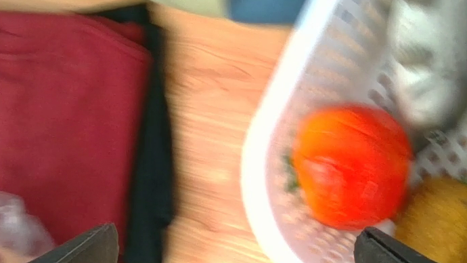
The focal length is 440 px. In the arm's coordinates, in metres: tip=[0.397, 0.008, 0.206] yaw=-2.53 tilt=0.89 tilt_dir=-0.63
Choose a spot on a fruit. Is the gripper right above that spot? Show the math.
Fruit: pixel (352, 150)
Going straight down, the gripper lands at: (309, 202)
Offset right in the picture ≈ 0.026 m
Offset up in the picture ≈ 0.030 m
Picture right, in the arm's axes = (cos(yaw), sin(yaw)) = (cos(-2.53), sin(-2.53)) = (-0.819, -0.574)
Picture up, in the arm's axes = (-sin(yaw), cos(yaw)) = (0.574, -0.819)
Move = offset right × picture right + offset up × picture up = 0.026 × (-0.819, -0.574) + 0.030 × (0.574, -0.819) = (-0.004, -0.039) m
Target = tip + move = (0.397, 0.008) + (-0.004, -0.039) = (0.393, -0.031) m
Length of the move = √((-0.004)² + (-0.039)²) = 0.039 m
Lined up (within 0.02 m)? 0.039 ≥ 0.02, so no
